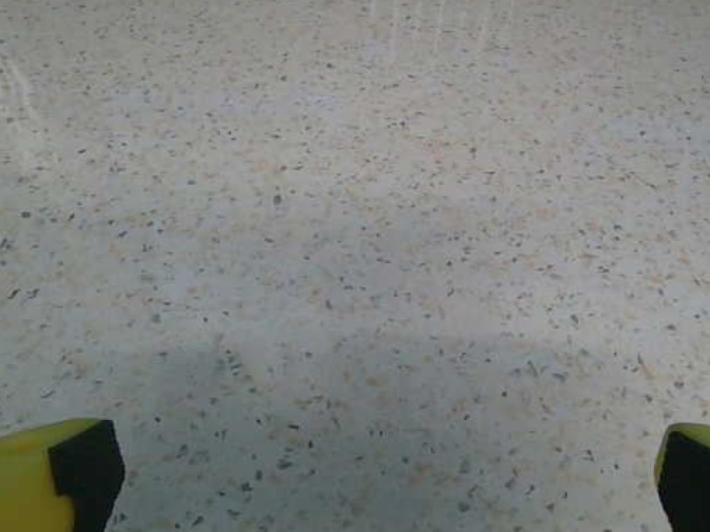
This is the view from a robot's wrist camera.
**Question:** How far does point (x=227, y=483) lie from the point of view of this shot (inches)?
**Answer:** 6.3 inches

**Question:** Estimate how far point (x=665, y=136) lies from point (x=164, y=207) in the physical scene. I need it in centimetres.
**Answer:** 24.4 centimetres

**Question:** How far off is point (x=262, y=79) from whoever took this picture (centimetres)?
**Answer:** 28.6 centimetres

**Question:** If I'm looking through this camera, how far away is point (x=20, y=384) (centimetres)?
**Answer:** 17.6 centimetres

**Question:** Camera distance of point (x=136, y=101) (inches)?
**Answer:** 10.7 inches

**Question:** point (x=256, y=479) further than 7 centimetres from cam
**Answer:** yes

